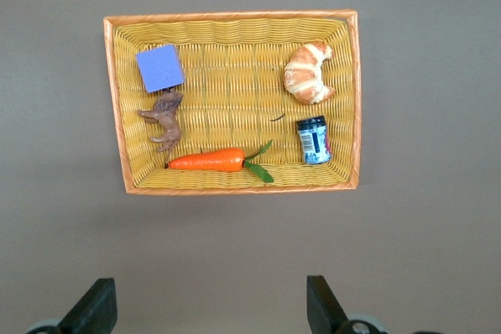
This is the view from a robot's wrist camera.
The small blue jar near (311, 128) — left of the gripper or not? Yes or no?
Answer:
No.
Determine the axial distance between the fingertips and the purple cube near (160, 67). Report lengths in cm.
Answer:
Close to 35.4 cm.
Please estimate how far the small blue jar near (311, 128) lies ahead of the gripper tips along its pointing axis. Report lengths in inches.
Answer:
Something like 15.3 in.
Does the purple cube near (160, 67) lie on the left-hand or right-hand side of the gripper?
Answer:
It's left for the purple cube near (160, 67).
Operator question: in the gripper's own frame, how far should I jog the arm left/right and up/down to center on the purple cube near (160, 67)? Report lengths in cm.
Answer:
To line the gripper up with the purple cube near (160, 67) in its own frame, it should move 9.8 cm to the left and 16.6 cm up.
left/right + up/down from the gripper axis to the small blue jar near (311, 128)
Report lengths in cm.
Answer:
It's 14.4 cm to the right and 7.3 cm up in the gripper's frame.
